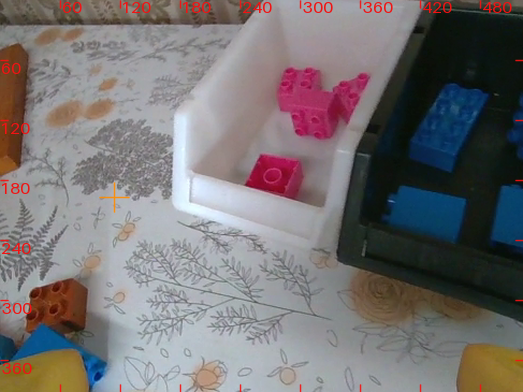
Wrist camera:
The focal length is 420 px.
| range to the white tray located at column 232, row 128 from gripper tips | 246 mm |
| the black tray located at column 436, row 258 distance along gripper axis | 117 mm |
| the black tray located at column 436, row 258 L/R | right |
